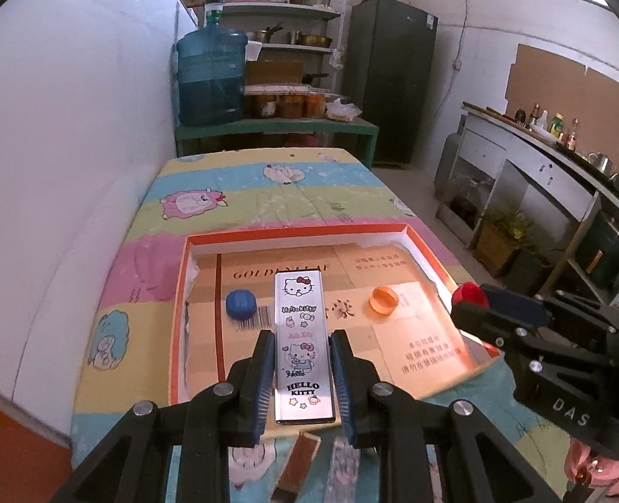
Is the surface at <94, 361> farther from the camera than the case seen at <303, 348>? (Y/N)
Y.
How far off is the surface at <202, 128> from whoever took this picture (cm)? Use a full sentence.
The surface at <202, 128> has a depth from the camera of 84.5 centimeters.
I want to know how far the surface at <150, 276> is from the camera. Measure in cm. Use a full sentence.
The camera is separated from the surface at <150, 276> by 28.2 centimeters.
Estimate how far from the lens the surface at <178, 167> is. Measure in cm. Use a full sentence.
From where the picture was taken, the surface at <178, 167> is about 56.0 centimeters away.
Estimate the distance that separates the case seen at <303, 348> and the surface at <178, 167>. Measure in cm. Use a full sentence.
The distance of the case seen at <303, 348> from the surface at <178, 167> is about 59.5 centimeters.
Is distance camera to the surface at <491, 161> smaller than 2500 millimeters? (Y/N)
Y.
